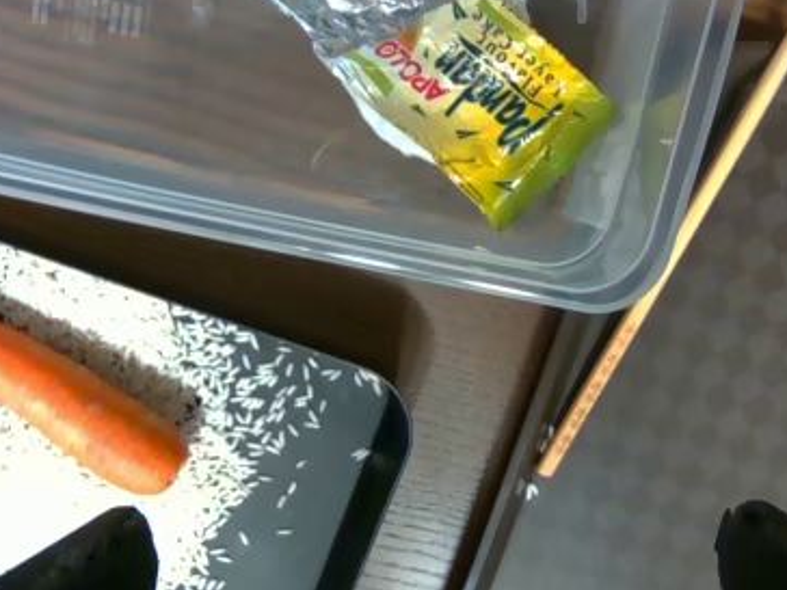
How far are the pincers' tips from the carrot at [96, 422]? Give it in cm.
approx. 21 centimeters
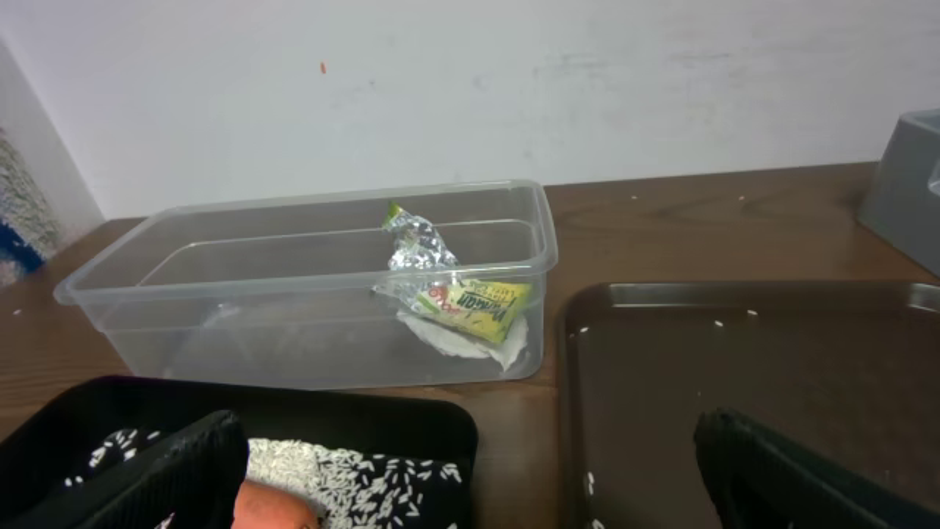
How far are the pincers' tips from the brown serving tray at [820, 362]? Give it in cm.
approx. 32 centimeters
